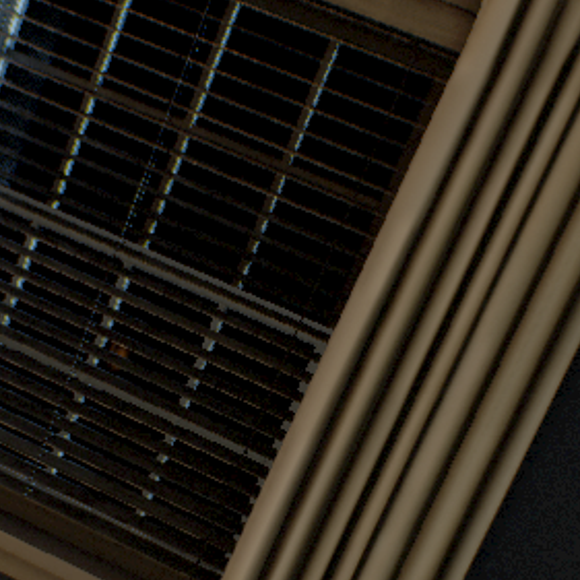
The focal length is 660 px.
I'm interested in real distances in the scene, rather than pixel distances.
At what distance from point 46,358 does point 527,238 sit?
45.4 inches

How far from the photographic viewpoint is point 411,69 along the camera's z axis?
1645 mm

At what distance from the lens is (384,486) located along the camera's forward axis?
1.23 m

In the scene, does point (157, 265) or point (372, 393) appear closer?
point (372, 393)

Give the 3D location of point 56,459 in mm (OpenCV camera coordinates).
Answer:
(-576, 423, 1575)

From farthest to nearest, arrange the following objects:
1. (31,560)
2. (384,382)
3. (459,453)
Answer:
(31,560)
(384,382)
(459,453)

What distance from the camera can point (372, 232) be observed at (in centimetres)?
160

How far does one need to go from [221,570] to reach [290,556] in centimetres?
32

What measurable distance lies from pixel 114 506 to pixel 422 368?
0.83m

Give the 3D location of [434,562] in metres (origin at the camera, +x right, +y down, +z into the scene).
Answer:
(0.28, 0.53, 1.20)

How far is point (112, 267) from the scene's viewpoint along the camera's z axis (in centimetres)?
160

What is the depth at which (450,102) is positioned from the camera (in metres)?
1.32

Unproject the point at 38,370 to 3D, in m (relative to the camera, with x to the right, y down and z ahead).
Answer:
(-0.61, 0.20, 1.59)

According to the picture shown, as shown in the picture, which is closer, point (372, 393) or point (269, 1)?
point (372, 393)

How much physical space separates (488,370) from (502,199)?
1.05ft

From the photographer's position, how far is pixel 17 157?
5.42 ft

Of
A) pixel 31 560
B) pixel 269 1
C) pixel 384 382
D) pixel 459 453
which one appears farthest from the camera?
pixel 269 1

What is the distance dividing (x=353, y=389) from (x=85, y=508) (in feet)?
2.66

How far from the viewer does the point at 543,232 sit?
4.12ft

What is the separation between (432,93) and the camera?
162 cm

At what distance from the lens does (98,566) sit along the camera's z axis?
149 centimetres

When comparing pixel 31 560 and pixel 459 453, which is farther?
pixel 31 560

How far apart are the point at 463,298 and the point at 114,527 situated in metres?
0.98
